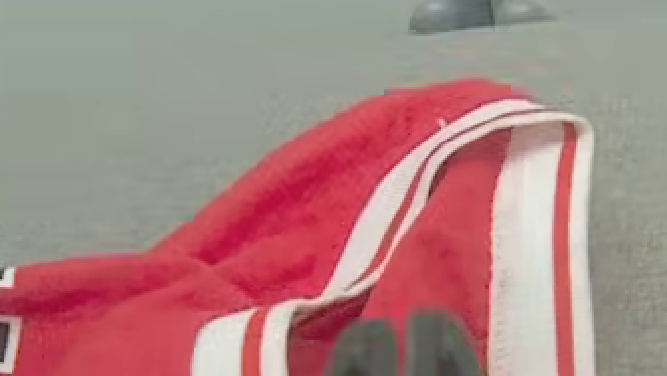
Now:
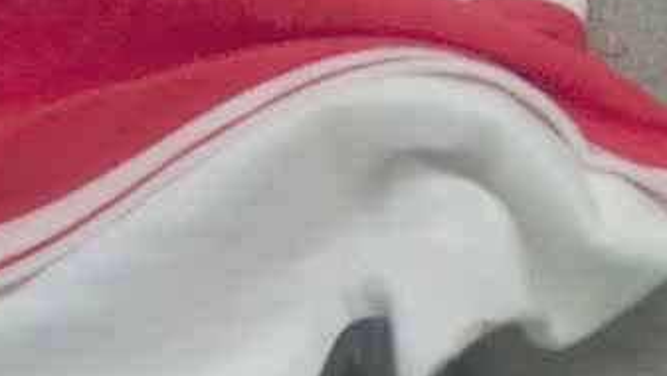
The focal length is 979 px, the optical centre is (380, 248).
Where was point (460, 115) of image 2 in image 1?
out of view
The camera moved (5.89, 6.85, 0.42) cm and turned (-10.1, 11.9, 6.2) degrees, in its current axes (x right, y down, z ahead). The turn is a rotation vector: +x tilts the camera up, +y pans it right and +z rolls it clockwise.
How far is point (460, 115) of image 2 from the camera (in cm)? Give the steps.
Match in image 1: out of view, so can't triangulate
Depth ≈ 12.1 cm
